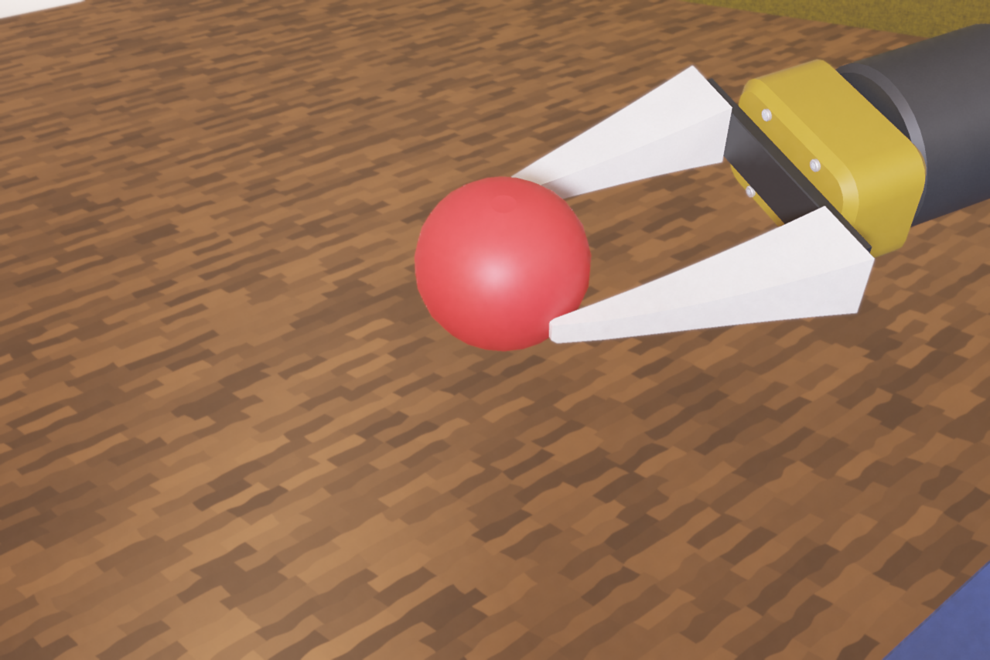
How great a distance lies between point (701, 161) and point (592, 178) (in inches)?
2.16

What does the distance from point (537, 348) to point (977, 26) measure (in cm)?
152.2

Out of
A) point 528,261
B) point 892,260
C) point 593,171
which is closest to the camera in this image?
point 528,261

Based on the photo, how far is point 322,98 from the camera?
3.199 metres

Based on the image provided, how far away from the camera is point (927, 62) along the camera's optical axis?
1.688 ft

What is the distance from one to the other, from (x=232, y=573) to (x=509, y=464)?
0.409 m

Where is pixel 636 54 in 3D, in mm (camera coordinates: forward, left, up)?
(3465, -384, 751)

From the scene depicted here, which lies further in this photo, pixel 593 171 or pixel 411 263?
pixel 411 263

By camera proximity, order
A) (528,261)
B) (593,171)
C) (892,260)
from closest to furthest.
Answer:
(528,261)
(593,171)
(892,260)

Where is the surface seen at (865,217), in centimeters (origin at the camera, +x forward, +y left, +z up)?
(49.3, -14.4, 4.4)

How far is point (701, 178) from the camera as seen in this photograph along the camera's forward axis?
8.740 feet

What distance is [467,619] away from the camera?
4.874 ft

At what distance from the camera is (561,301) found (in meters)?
0.461

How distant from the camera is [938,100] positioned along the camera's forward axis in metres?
0.504

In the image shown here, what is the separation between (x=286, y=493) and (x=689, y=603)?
56.3cm

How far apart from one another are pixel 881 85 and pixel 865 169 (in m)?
0.044

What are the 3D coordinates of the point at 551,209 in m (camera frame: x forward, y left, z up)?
(0.463, -0.020, 0.044)

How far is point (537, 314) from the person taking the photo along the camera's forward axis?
0.458 m

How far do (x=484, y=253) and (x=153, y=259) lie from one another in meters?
2.038

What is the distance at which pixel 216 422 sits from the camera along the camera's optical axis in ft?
6.158

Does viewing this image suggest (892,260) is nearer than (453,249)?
No

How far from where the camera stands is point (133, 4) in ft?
13.446
